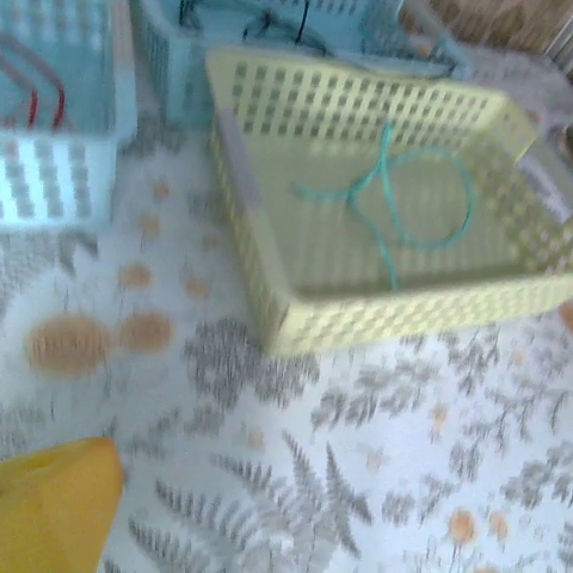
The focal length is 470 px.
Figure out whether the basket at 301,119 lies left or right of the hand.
left

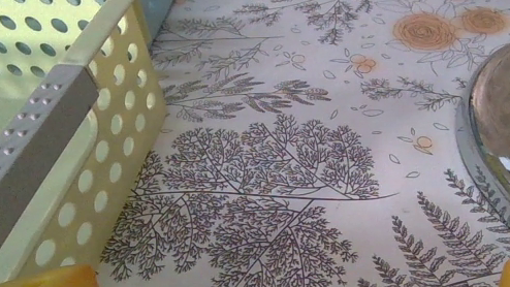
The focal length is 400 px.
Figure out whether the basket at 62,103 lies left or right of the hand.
left

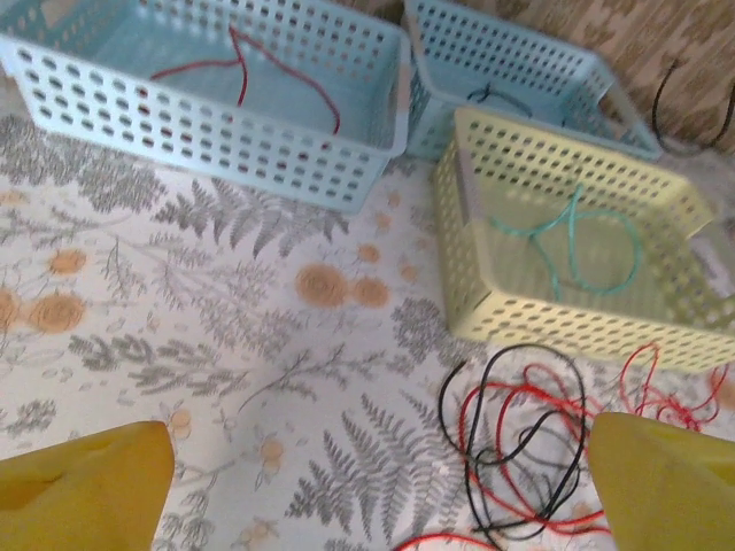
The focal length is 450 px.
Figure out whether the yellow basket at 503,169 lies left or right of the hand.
right

